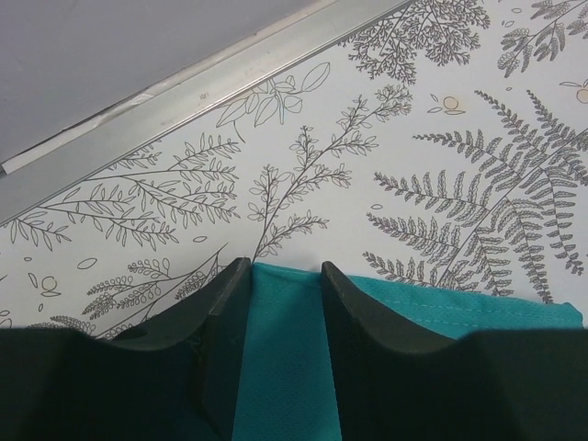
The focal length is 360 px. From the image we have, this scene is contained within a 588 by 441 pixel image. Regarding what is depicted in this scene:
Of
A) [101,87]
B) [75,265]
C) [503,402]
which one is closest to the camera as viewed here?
[503,402]

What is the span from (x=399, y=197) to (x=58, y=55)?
0.548 ft

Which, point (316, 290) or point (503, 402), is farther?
point (316, 290)

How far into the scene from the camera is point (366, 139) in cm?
17.1

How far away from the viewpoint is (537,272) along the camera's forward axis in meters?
0.16

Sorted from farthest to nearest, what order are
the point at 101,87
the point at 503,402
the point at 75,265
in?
the point at 101,87 > the point at 75,265 > the point at 503,402

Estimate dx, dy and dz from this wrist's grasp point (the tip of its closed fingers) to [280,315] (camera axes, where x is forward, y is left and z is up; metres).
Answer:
(0.001, 0.001, -0.020)

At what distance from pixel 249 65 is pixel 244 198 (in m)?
0.07

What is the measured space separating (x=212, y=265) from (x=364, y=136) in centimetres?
9.2

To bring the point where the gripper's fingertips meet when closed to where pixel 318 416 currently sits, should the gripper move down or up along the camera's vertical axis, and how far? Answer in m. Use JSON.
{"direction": "down", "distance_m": 0.059}

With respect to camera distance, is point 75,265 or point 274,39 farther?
point 274,39

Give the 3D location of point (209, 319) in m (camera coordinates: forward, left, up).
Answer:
(0.084, 0.018, -0.022)

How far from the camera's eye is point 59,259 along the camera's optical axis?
0.15 metres

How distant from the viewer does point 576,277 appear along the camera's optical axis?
0.541 feet

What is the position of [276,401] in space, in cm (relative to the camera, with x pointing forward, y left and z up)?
(14.3, 0.4, -7.1)

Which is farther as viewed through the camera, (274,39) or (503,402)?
(274,39)

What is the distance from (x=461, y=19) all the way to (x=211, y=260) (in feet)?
0.59

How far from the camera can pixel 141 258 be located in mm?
152

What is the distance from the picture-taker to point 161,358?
50 mm

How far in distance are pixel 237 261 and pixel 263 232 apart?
0.072ft

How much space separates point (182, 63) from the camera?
177mm

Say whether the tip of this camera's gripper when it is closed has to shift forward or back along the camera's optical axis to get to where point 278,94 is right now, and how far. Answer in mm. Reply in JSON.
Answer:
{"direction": "forward", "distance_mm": 23}

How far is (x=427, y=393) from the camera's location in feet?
0.15

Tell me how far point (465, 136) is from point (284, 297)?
0.12 meters

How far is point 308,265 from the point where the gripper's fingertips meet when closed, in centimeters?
1.3

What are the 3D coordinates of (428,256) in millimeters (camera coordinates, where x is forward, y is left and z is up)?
(161, -64, -15)

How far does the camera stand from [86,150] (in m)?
0.17
